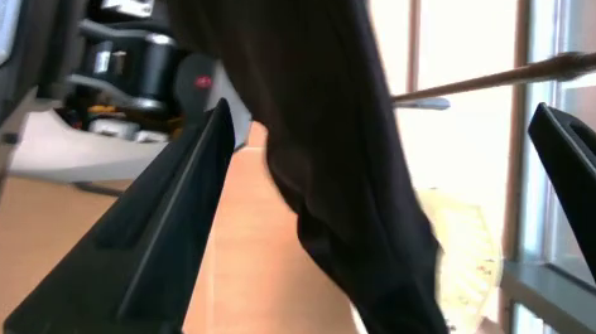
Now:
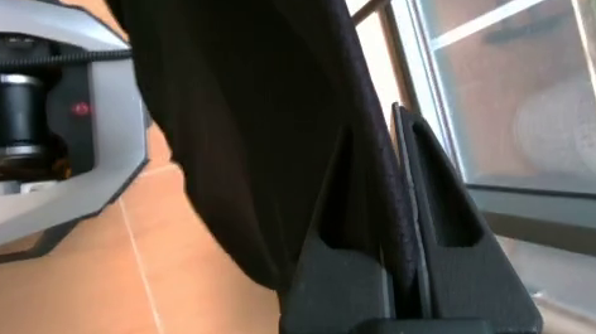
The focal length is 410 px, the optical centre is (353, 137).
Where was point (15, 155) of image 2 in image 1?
[142, 106]
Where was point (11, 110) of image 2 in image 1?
[150, 66]
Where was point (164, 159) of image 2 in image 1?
[261, 139]
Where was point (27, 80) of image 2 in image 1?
[168, 41]
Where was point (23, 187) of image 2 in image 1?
[140, 134]
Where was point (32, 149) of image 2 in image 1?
[156, 104]
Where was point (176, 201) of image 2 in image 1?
[259, 180]
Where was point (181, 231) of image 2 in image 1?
[255, 209]
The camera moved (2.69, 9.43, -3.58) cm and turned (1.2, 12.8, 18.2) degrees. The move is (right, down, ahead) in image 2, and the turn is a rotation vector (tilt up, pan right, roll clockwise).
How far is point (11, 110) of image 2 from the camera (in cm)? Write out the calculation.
In image 1: (150, 66)
Lens distortion: small
Without the rotation = (150, 66) rotated by (-1.2, -12.8, -18.2) degrees = (8, 157)
Disparity in y = 157 - 110 = 47 px
Pixels from centre = 157 - 137 = 20 px
Depth = (focal length · move down - pixels from centre · move ahead) / disparity = (410 · 9.43 - 20 · (-3.58)) / 47 = (3866.3 - (-71.6)) / 47 = 3937.9 / 47 = 83.8 cm
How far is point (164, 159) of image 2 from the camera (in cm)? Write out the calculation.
In image 1: (261, 139)
Lens distortion: small
Without the rotation = (261, 139) rotated by (-1.2, -12.8, -18.2) degrees = (167, 194)
Disparity in y = 194 - 159 = 35 px
Pixels from centre = 194 - 137 = 57 px
Depth = (focal length · move down - pixels from centre · move ahead) / disparity = (410 · 9.43 - 57 · (-3.58)) / 35 = (3866.3 - (-204.06)) / 35 = 4070.36 / 35 = 116.3 cm
